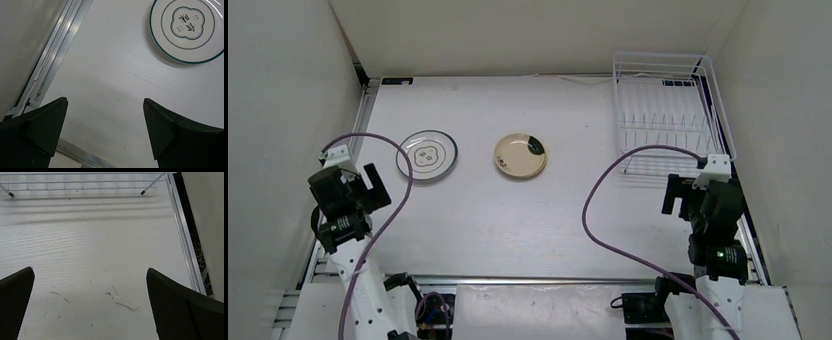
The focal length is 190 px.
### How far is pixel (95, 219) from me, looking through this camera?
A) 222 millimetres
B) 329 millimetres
B

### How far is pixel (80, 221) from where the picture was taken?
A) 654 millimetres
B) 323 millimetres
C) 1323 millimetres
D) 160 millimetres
B

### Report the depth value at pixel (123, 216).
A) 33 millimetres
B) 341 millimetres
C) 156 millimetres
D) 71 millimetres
B

